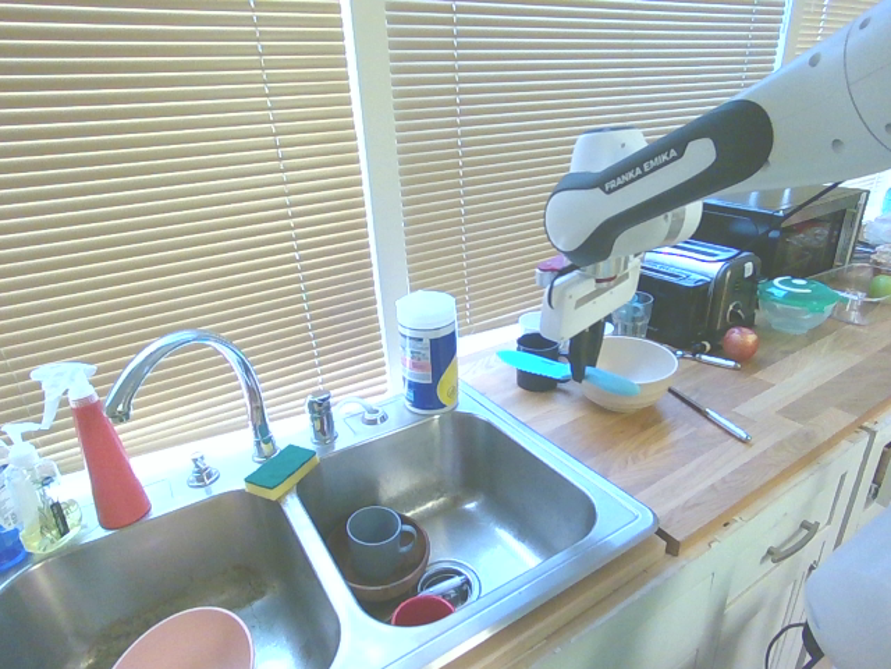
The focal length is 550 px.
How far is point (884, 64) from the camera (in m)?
0.348
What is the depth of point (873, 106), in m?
0.361
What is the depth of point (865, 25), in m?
0.361
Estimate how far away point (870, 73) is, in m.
0.355
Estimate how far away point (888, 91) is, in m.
0.351
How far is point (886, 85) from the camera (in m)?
0.351
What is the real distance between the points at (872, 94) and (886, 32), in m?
0.035
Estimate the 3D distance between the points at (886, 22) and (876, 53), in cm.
1.8
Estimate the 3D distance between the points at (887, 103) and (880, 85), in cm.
1.3
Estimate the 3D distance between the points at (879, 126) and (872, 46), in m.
0.050
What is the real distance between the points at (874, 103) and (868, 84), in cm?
1.3
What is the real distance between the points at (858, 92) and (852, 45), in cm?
3.2
